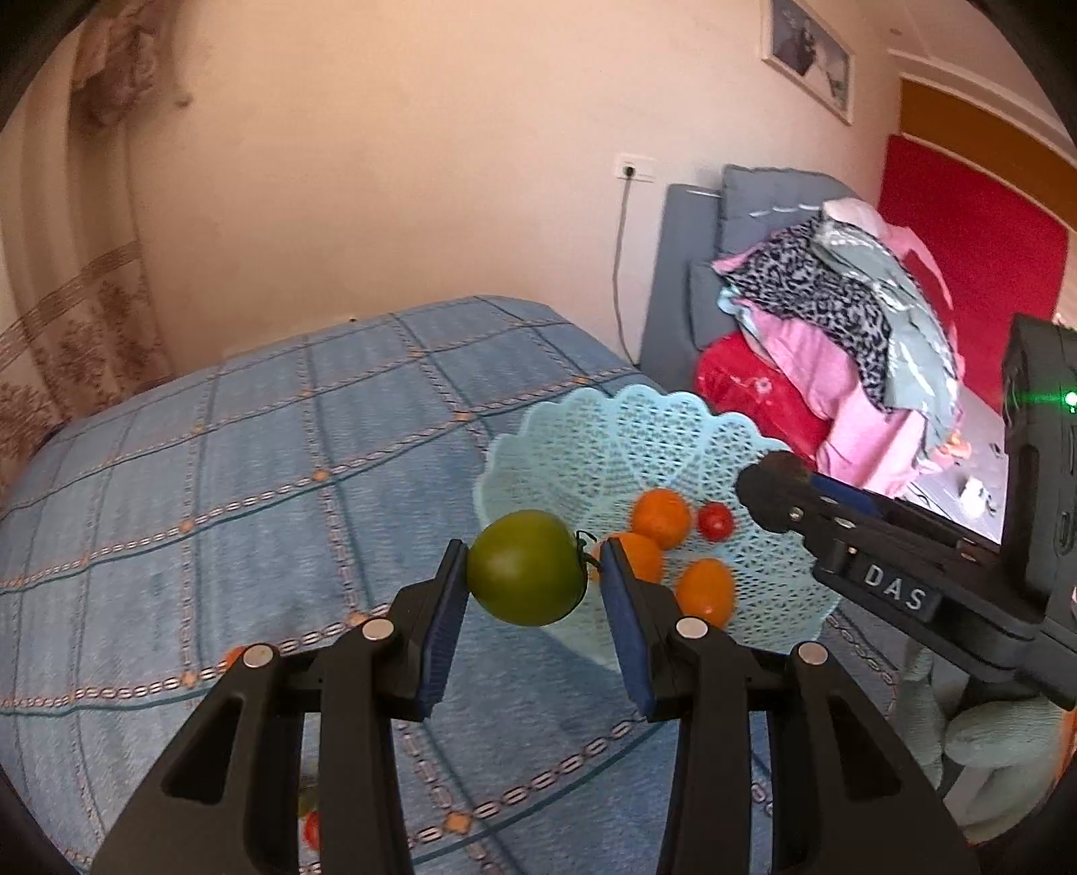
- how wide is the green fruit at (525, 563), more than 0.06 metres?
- nope
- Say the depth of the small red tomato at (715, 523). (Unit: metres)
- Somewhere near 0.245 metres.
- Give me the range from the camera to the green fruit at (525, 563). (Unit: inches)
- Close to 4.1 inches.
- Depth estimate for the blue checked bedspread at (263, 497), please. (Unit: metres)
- Close to 0.269 metres.
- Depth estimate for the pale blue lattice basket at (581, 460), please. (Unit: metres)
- Around 0.288 metres.
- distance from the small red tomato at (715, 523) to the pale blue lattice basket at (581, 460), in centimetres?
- Straight line: 10.3 centimetres.
